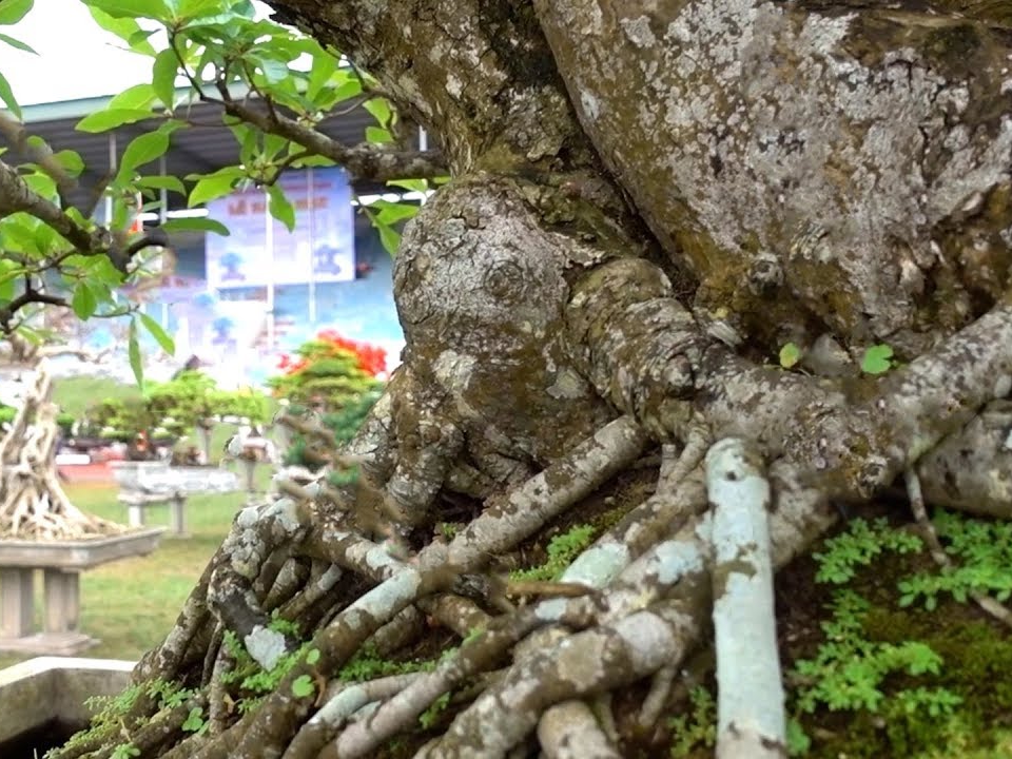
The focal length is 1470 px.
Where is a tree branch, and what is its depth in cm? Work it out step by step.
Pixel: (344, 153)
Edges: (225, 110), (444, 174)
Span in the image = sqrt((444 - 225)^2 + (174 - 110)^2) = 228 px
Physical span ≈ 23.5 cm
Depth = focal length * physical span / span in the image = 1470 * 23.5 / 228 = 151.5 cm
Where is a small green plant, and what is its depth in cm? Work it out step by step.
Pixel: (864, 666)
Edges: (796, 662), (960, 700)
Span in the image = sqrt((960 - 796)^2 + (700 - 662)^2) = 168 px
Physical span ≈ 10.9 cm
Depth = focal length * physical span / span in the image = 1470 * 10.9 / 168 = 95.4 cm
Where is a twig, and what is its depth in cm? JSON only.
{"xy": [946, 558], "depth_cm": 98.6}
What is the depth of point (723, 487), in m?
0.980
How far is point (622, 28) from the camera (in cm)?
113.9
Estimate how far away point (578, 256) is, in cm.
117.5
